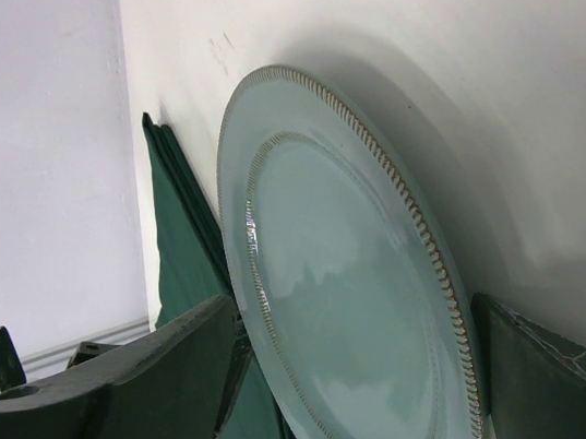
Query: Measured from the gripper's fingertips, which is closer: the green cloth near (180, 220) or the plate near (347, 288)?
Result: the plate
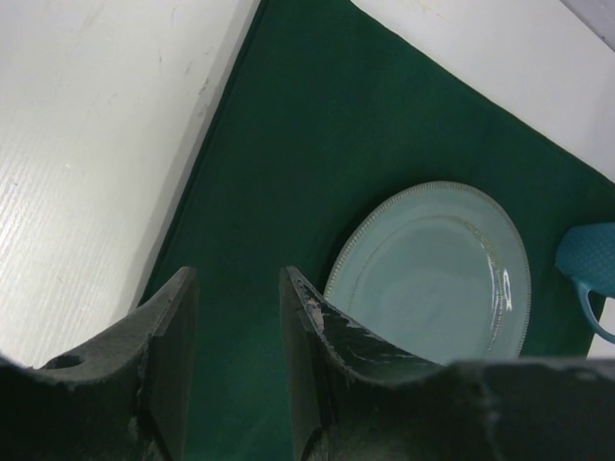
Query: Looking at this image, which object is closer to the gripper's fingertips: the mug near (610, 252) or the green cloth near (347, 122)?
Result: the green cloth
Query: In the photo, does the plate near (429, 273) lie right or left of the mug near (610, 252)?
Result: left
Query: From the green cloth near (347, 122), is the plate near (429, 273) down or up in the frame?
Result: down
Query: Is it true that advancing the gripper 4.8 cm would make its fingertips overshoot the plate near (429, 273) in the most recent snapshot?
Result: no
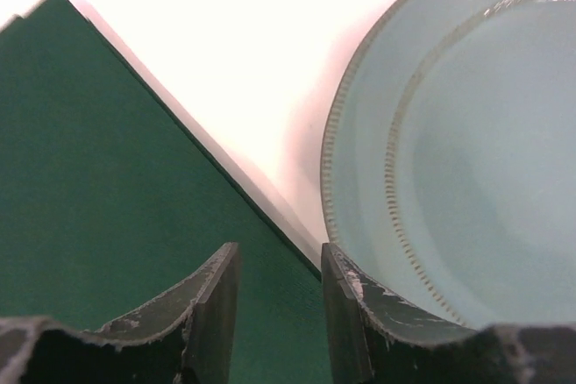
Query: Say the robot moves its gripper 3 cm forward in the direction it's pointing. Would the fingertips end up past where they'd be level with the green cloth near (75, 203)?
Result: no
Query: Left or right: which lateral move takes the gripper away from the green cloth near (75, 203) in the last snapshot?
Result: right
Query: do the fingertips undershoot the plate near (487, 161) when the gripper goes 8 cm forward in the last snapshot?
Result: no
